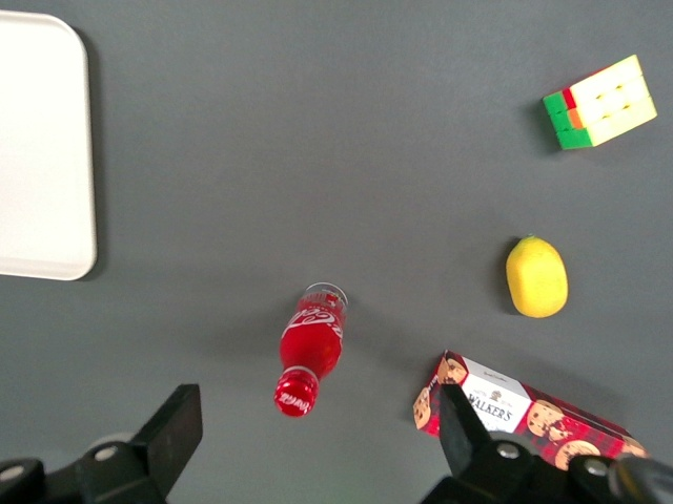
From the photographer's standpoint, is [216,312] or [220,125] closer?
[220,125]

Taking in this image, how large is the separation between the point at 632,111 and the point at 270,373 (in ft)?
1.445

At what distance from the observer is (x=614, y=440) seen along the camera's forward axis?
0.429 metres

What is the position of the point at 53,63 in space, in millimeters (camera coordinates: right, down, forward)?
(-290, -190, 403)

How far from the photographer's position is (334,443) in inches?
19.15

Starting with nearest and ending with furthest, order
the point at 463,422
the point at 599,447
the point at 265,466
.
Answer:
the point at 463,422, the point at 599,447, the point at 265,466

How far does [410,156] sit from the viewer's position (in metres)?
0.413

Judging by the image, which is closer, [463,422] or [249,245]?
[463,422]

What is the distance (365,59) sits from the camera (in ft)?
1.296

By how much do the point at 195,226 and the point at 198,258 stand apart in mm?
36

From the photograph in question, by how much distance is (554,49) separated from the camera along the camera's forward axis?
1.272 feet

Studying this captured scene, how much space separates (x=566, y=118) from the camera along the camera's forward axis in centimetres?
37.2

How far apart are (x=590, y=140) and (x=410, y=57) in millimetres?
182

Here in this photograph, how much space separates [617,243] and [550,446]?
0.231 metres

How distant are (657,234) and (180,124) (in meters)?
0.510

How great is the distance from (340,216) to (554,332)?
0.270 meters

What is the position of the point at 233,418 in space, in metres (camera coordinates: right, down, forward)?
(-0.129, 0.199, 0.483)

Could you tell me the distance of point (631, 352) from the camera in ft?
1.475

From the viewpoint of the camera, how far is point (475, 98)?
39.9 cm

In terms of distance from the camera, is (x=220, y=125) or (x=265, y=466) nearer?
(x=220, y=125)

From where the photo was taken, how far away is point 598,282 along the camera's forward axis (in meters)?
0.434

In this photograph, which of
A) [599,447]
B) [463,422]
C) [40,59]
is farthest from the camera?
[599,447]

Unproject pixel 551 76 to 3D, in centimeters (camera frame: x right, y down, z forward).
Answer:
(20.5, -17.3, 39.2)
